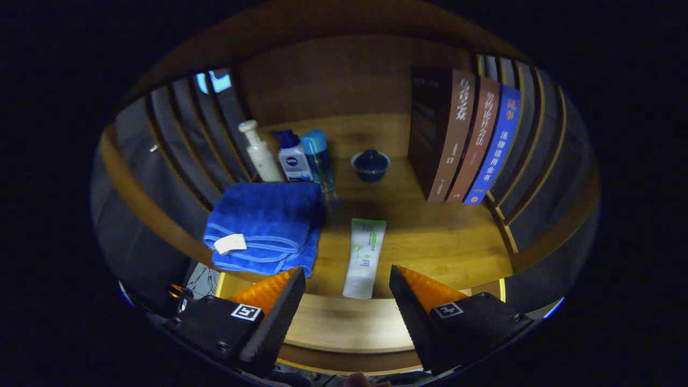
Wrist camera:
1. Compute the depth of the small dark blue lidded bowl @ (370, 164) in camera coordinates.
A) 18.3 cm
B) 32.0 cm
B
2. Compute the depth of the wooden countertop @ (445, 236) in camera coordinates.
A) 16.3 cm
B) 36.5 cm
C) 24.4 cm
C
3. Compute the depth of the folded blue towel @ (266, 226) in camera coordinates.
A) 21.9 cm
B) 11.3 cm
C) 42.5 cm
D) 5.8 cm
A
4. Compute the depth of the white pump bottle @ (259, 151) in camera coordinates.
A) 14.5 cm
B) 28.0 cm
B
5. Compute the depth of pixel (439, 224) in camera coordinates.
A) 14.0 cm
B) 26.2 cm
B
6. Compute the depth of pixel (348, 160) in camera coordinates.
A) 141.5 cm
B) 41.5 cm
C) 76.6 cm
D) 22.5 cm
B
